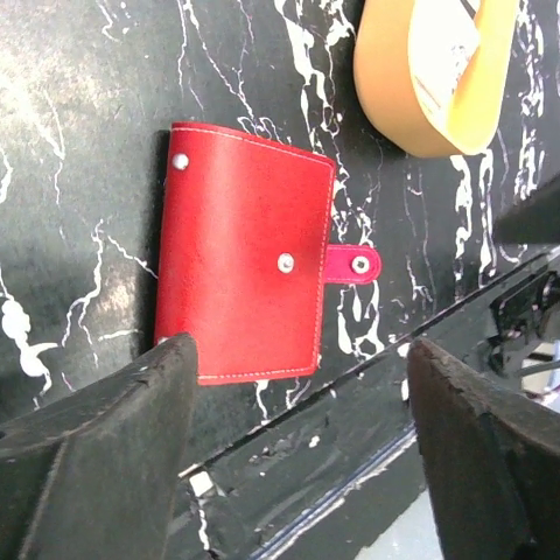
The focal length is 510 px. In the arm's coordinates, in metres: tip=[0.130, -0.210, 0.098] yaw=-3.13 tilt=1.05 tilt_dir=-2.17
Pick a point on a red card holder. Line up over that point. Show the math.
Red card holder: pixel (250, 261)
Where the gripper would land: (174, 318)
Offset right in the image: about 0.031 m
Offset up in the image: about 0.023 m
Image right, in the arm's axes = (cos(yaw), sin(yaw)) = (cos(-3.13), sin(-3.13)) = (-1.000, -0.012)
Image up, in the arm's axes = (-sin(yaw), cos(yaw)) = (0.012, -1.000)
Move = offset right * image right + offset up * image up = 0.031 * (-1.000, -0.012) + 0.023 * (0.012, -1.000) = (-0.031, -0.023) m
Target = tip + move = (0.130, -0.210) + (-0.031, -0.023) = (0.099, -0.233) m
Length of the move = sqrt((-0.031)^2 + (-0.023)^2) = 0.039 m
Already lined up (within 0.02 m)? 0.039 >= 0.02, so no
